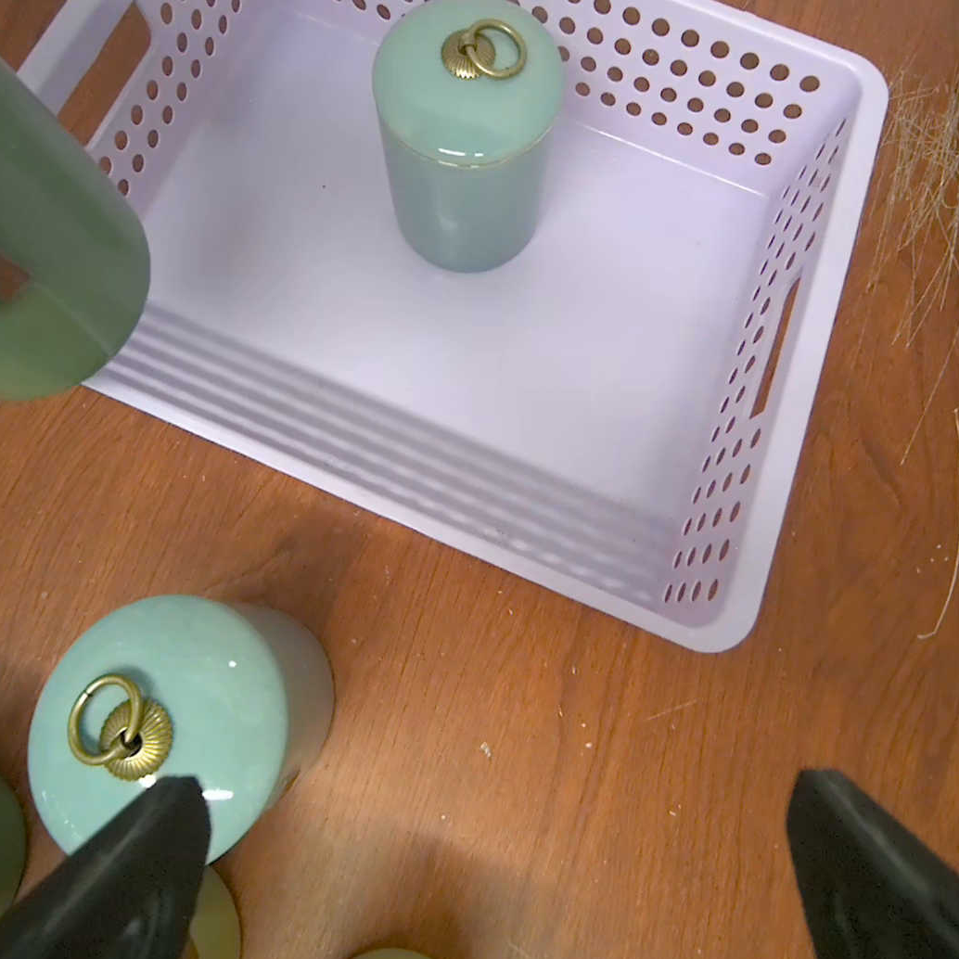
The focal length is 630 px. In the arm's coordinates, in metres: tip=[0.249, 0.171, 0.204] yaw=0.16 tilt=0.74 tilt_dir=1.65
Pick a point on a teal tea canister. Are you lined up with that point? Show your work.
Teal tea canister: pixel (466, 75)
Spot straight below the gripper: (475, 706)
Error right in the image ≈ -0.010 m
Error up in the image ≈ 0.226 m
Image right, in the arm's axes = (cos(yaw), sin(yaw)) = (cos(0.16), sin(0.16)) = (0.987, 0.159)
Image up, in the arm's axes = (-sin(yaw), cos(yaw)) = (-0.159, 0.987)
Move = error right * image right + error up * image up = -0.010 * (0.987, 0.159) + 0.226 * (-0.159, 0.987) = (-0.046, 0.221) m
Goal = tip + move = (0.249, 0.171) + (-0.046, 0.221) = (0.203, 0.392) m
Distance to move = sqrt((-0.046)^2 + 0.221^2) = 0.226 m
Lined up (within 0.02 m)? 0.226 >= 0.02, so no
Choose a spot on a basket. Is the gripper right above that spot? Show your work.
Basket: pixel (559, 407)
Spot straight below the gripper: (475, 706)
Error right in the image ≈ 0.040 m
Error up in the image ≈ 0.132 m
Image right, in the arm's axes = (cos(yaw), sin(yaw)) = (cos(0.16), sin(0.16)) = (0.987, 0.159)
Image up, in the arm's axes = (-sin(yaw), cos(yaw)) = (-0.159, 0.987)
Move = error right * image right + error up * image up = 0.040 * (0.987, 0.159) + 0.132 * (-0.159, 0.987) = (0.018, 0.137) m
Goal = tip + move = (0.249, 0.171) + (0.018, 0.137) = (0.267, 0.308) m
Distance to move = sqrt(0.018^2 + 0.137^2) = 0.138 m
Lined up (within 0.02 m)? 0.138 >= 0.02, so no
